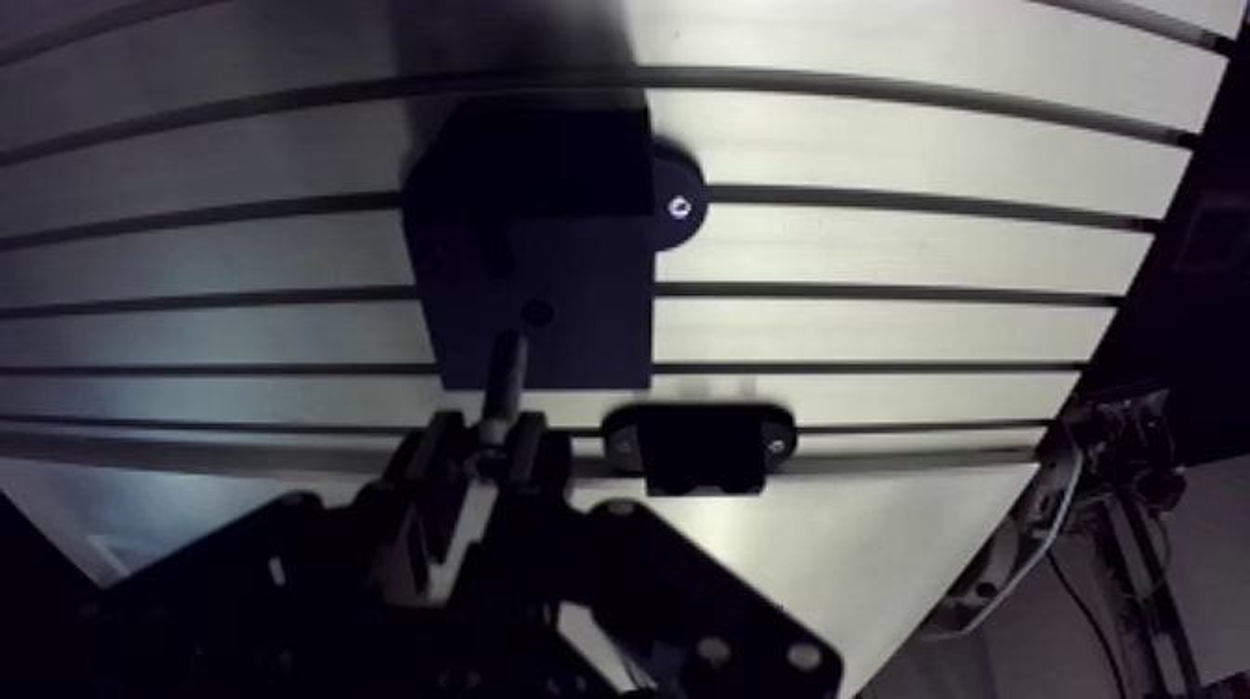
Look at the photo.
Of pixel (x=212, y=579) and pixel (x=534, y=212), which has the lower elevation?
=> It's pixel (x=534, y=212).
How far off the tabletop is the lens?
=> The camera is at 9.3 inches.
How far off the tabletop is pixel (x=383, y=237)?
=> Its height is 0.0 inches.
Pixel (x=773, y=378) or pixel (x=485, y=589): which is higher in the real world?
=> It's pixel (x=485, y=589).
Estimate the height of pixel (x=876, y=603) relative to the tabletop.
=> It's 0.7 inches up.
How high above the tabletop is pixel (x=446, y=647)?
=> It's 8.0 inches up.
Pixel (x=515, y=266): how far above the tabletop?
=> It's 2.7 inches up.
